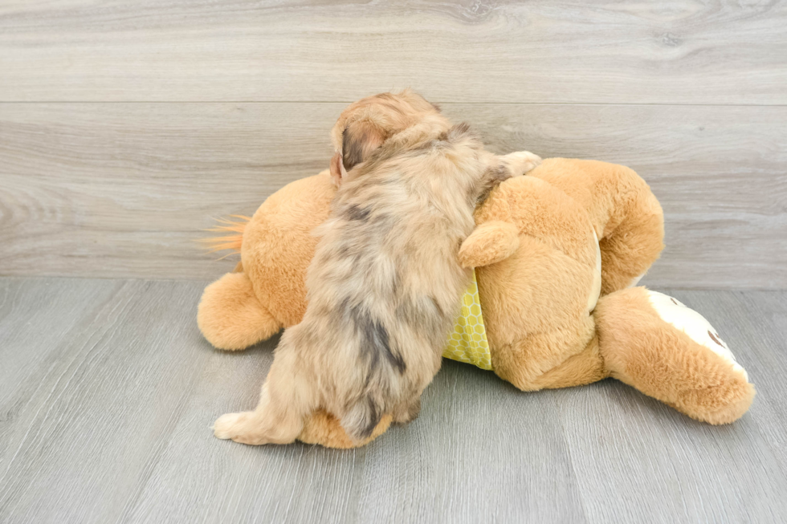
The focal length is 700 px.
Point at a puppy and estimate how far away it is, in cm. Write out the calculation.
Position in the image: (381, 271)
Edges: (287, 442), (443, 117)
Span in the image = √((443 − 287)² + (442 − 117)²) = 361 px
Real span ≈ 25.5 cm
Distance from the camera = focal length × real span / span in the image = 700 × 25.5 / 361 = 49.4 cm
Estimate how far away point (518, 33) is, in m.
0.591
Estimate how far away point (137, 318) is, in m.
0.668
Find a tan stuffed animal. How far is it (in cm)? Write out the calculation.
Position in the image: (523, 290)
Edges: (214, 282), (711, 326)
Span in the image = √((711 − 214)² + (326 − 282)²) = 499 px
Real span ≈ 38.6 cm
Distance from the camera = focal length × real span / span in the image = 700 × 38.6 / 499 = 54.1 cm
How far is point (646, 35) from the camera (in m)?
0.588
